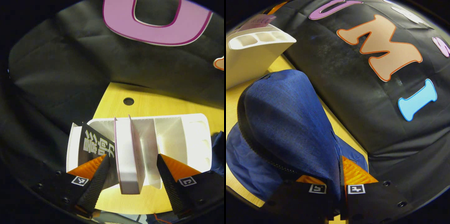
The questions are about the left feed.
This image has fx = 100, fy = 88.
Quick one: depth of the thick white book at (x=128, y=155)? Reply in plain English.
Approximately 139 mm.

Quick one: depth of the dark-covered book at (x=95, y=146)? Reply in plain English.
Approximately 197 mm.

Quick one: depth of the surface at (x=200, y=78)? Reply in plain English.
Approximately 266 mm.

